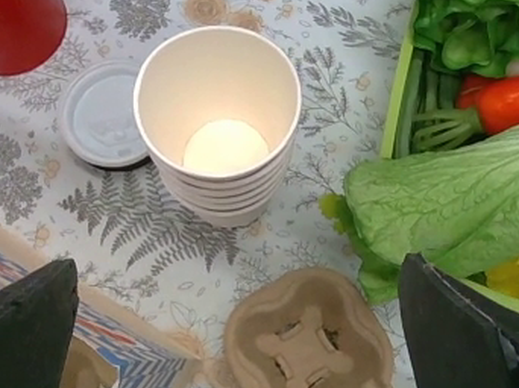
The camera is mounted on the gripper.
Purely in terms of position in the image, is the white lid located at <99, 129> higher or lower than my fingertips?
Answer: Higher.
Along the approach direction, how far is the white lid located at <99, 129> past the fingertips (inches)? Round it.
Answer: 11 in.
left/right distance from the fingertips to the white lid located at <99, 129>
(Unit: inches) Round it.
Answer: Left 5 in.
